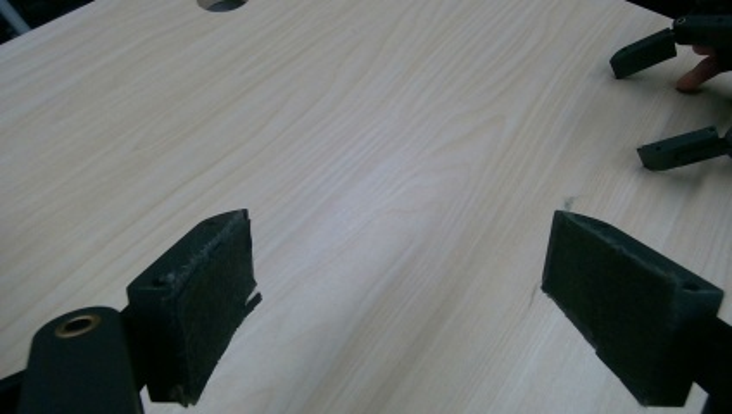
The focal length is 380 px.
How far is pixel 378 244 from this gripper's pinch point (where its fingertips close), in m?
0.115

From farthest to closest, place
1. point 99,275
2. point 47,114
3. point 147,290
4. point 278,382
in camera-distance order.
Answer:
point 47,114
point 99,275
point 278,382
point 147,290

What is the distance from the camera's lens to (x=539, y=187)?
0.251m

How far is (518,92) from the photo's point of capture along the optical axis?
0.971 feet

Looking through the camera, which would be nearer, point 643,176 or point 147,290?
point 147,290

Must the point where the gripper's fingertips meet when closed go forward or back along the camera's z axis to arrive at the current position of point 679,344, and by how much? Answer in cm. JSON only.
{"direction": "back", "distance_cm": 5.0}

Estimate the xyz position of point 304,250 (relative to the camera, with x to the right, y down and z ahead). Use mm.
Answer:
(-37, 26, 225)

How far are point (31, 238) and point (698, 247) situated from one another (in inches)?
16.14

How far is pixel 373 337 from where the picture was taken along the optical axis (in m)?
0.201

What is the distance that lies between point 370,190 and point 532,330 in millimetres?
126

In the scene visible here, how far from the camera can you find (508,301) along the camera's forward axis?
0.212 meters

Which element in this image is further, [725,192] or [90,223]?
[725,192]

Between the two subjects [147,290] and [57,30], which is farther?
[57,30]

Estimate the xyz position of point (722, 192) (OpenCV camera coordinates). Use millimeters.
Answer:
(241, -10, 252)

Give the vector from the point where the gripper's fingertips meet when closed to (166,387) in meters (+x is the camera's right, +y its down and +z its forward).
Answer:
(-0.045, 0.025, -0.047)

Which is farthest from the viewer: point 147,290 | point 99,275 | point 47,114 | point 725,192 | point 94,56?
point 94,56

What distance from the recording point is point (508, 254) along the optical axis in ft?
0.743

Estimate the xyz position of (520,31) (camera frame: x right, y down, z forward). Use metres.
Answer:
(0.138, -0.157, 0.333)

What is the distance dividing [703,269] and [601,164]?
86 mm

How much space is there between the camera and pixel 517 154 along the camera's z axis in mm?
265

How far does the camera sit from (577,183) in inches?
9.98

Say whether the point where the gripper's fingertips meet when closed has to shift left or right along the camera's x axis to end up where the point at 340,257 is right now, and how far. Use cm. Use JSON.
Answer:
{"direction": "left", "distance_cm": 2.5}

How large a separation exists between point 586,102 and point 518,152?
8.2 cm

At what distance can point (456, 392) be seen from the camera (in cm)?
18.8

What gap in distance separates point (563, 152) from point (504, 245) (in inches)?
3.62

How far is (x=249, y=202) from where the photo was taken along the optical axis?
241 mm

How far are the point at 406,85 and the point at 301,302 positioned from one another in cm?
18.6
